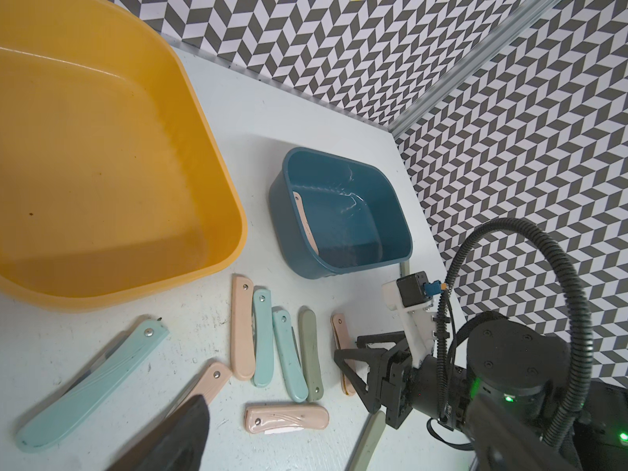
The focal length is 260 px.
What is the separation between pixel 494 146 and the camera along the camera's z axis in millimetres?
627

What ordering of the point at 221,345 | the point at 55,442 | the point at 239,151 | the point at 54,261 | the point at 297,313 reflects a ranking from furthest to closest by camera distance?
the point at 239,151
the point at 297,313
the point at 221,345
the point at 54,261
the point at 55,442

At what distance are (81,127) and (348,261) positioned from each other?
1.141 feet

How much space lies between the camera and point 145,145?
0.932ft

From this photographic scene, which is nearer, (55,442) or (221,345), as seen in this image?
(55,442)

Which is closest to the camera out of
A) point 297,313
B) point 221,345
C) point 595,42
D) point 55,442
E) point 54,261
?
point 55,442

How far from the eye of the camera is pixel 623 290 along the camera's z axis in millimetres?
494

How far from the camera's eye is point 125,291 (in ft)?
0.576

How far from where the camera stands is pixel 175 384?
0.228 metres

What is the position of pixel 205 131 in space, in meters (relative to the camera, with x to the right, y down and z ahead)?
(-0.104, -0.093, 0.264)

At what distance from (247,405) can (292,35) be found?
0.497 m

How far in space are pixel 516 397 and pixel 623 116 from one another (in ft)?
1.996

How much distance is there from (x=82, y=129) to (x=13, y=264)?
0.411 feet

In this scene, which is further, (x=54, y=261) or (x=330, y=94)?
(x=330, y=94)

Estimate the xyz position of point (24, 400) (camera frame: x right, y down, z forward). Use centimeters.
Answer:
(-19.1, 10.2, 17.5)

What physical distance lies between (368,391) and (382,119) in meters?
0.654

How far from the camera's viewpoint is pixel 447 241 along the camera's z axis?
0.725 metres

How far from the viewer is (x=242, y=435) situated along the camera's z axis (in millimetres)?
245

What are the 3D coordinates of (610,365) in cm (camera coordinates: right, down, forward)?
(61.8, 25.3, 51.4)

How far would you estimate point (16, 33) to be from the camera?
23.5cm

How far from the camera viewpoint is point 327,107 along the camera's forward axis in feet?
2.019

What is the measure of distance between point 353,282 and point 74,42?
40.4 cm

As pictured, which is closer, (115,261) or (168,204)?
(115,261)
